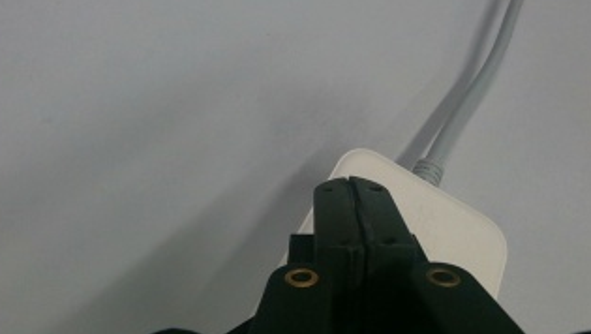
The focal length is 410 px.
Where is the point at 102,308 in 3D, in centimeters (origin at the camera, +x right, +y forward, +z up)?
(-6.4, 13.5, -4.7)

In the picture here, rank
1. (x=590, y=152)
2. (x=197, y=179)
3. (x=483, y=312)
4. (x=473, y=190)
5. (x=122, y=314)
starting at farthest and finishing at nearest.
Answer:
(x=590, y=152), (x=473, y=190), (x=197, y=179), (x=122, y=314), (x=483, y=312)

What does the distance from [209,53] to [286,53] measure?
0.037 metres

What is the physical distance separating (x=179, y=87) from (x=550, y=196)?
0.185 m

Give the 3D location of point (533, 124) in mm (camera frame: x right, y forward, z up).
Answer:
(129, 216, 23)

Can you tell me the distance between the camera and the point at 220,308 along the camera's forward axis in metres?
0.143

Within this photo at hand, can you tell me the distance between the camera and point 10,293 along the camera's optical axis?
0.132 metres

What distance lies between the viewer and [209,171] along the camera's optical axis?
0.165m

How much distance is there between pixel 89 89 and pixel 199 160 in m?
0.055

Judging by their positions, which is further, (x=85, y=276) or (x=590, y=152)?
(x=590, y=152)

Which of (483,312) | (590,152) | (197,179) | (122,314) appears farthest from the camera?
(590,152)

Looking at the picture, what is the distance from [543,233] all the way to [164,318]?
0.170 metres

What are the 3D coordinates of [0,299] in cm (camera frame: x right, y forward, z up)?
(-9.4, 13.0, -4.2)

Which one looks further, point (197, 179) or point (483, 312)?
point (197, 179)

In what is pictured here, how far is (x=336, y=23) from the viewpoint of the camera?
0.218 m

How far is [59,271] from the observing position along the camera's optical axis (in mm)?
138

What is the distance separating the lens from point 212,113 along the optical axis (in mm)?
177

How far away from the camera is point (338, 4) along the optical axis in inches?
8.84

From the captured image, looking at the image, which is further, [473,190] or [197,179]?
[473,190]

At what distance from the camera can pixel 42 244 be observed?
14.0 cm

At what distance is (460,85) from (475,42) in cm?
3.8

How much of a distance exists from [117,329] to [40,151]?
0.239ft

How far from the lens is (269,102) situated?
0.610ft
